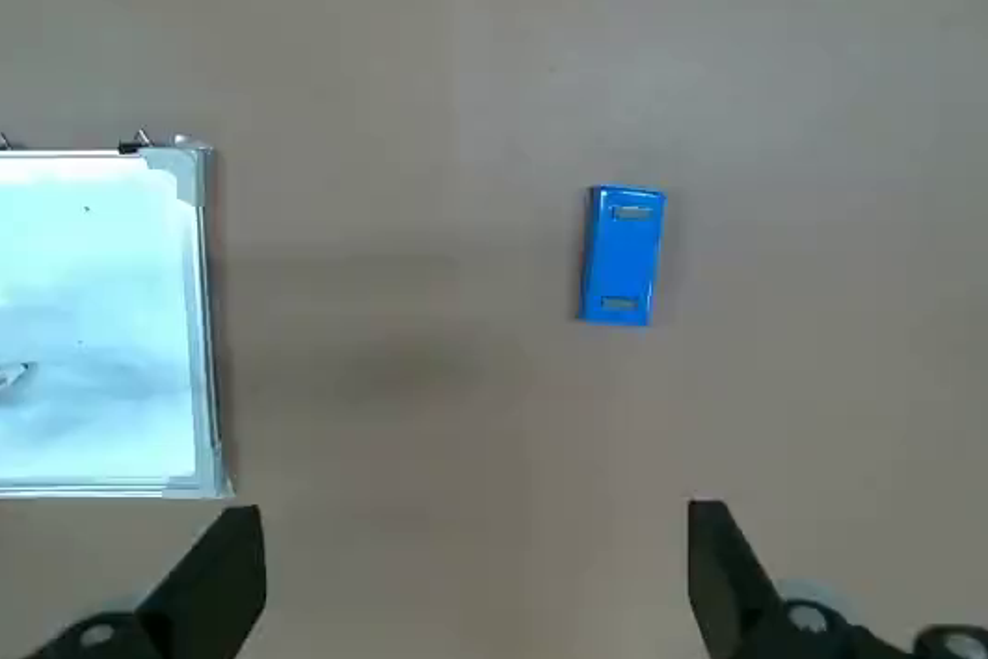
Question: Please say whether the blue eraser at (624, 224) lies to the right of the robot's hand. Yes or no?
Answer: Yes

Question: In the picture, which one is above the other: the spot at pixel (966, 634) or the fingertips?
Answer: The fingertips

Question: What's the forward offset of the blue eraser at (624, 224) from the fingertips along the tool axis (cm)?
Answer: 40.9

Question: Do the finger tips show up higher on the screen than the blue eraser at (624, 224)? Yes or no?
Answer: No

